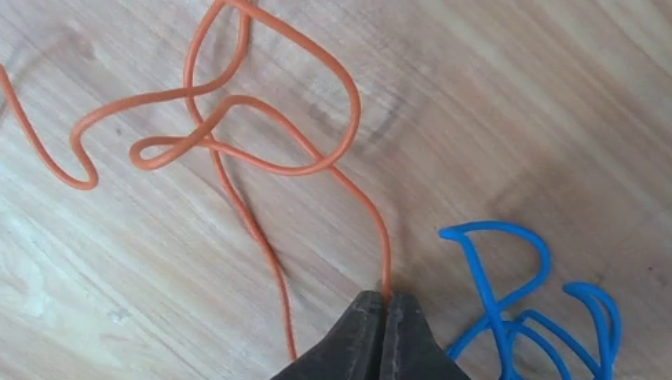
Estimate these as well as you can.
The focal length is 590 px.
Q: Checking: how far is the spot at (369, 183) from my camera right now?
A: 13.6 cm
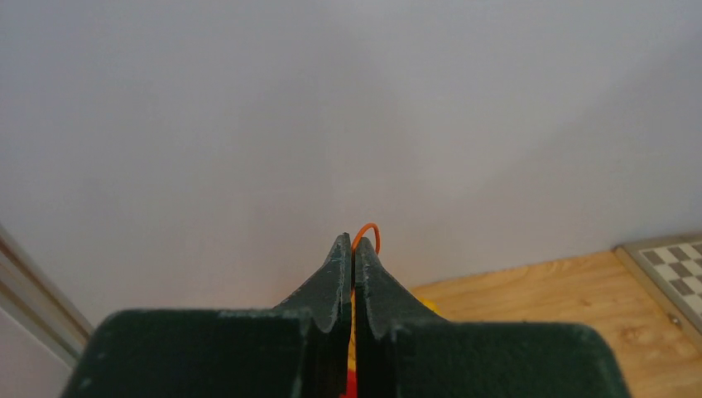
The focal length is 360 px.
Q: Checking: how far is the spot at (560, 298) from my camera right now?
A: 59.0 cm
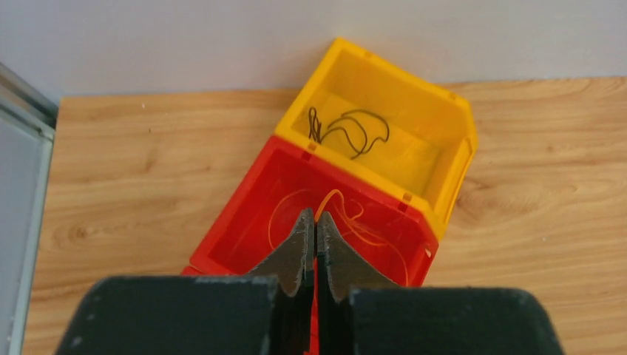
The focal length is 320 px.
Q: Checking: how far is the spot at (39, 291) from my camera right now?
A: 28.5 cm
